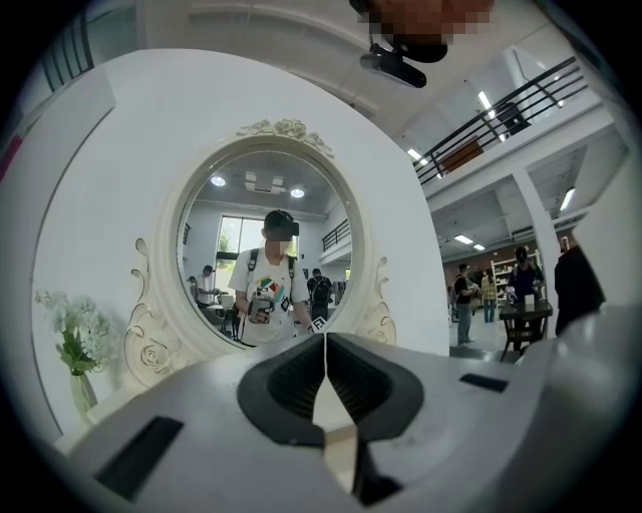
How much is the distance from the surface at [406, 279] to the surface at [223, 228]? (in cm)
The estimated distance from the surface at [223, 228] to the surface at [406, 279] is 57.6 centimeters.
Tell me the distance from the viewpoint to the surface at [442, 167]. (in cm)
The surface at [442, 167] is at a depth of 232.6 centimeters.
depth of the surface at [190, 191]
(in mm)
The depth of the surface at [190, 191] is 265 millimeters.
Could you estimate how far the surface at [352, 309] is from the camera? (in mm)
The camera is separated from the surface at [352, 309] by 350 millimeters.
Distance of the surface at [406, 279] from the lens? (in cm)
The surface at [406, 279] sits 49.3 centimeters from the camera.
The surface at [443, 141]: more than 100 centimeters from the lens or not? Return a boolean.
True
